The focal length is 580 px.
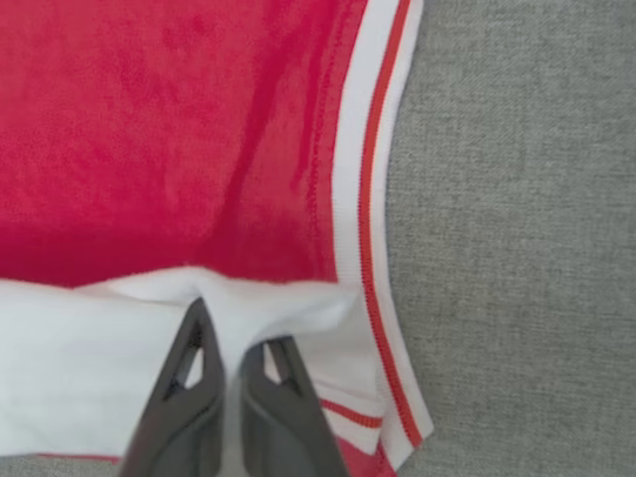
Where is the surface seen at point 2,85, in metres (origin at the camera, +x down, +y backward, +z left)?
(-0.054, -0.188, 0.109)

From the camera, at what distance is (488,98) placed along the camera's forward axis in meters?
0.169

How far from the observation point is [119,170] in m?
0.180

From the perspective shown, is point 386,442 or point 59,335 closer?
point 59,335

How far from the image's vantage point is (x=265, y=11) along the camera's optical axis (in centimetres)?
17.0

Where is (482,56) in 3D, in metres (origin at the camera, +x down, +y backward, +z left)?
(-0.050, -0.169, -0.044)

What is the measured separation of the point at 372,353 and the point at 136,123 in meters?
0.101

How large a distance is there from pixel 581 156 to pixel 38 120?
0.542 ft

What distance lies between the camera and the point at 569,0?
167 millimetres

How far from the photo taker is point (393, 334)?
0.557ft

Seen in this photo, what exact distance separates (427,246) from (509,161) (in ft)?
0.103

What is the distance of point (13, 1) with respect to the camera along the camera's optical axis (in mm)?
188

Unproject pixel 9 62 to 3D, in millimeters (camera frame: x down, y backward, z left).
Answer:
(-61, -188, 106)

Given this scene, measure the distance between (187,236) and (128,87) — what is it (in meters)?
0.052

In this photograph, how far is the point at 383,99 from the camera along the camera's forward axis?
0.169m

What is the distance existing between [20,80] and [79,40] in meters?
0.026

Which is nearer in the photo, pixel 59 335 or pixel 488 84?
pixel 59 335

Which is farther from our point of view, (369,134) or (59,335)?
(369,134)

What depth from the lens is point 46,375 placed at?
11.5 cm

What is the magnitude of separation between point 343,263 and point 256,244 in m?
0.027

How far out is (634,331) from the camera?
0.541ft
